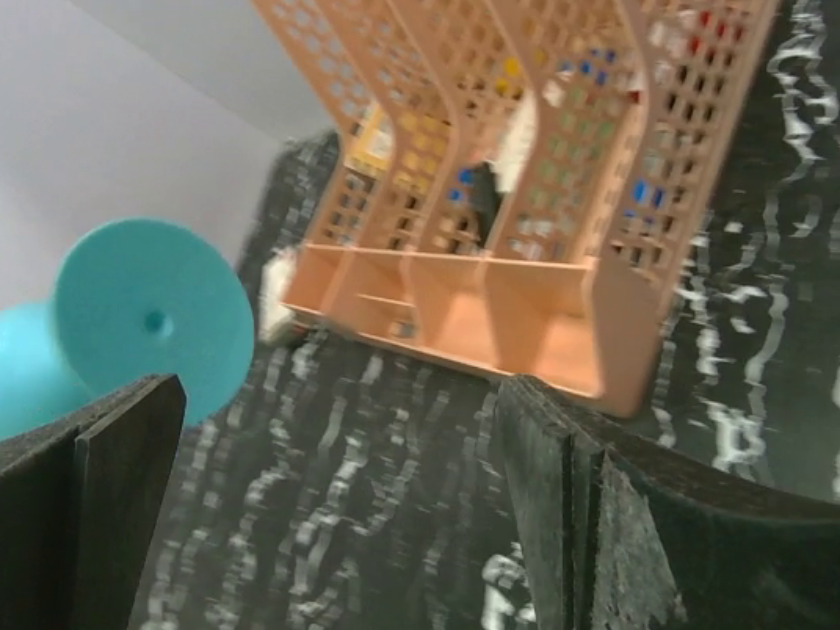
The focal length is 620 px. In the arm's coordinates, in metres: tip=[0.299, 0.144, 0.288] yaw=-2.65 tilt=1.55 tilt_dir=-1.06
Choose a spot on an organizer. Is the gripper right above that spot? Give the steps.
Organizer: at (583, 63)
Spot straight below the gripper: (740, 581)
Gap right in the image ≈ 0.042 m, ignoring height (the point only appears left of the landing spot because of the viewpoint)
Gap up in the image ≈ 0.334 m
Image right, in the arm's axes = (cos(yaw), sin(yaw)) = (cos(-2.65), sin(-2.65)) = (-0.882, -0.472)
Image up, in the arm's axes = (-sin(yaw), cos(yaw)) = (0.472, -0.882)
Move = gap right × image right + gap up × image up = 0.042 × (-0.882, -0.472) + 0.334 × (0.472, -0.882) = (0.121, -0.314) m
Goal = tip + move = (0.299, 0.144) + (0.121, -0.314) = (0.420, -0.170) m
Length of the move = √(0.121² + (-0.314)²) = 0.337 m
Lined up (within 0.02 m)? 0.337 ≥ 0.02, so no
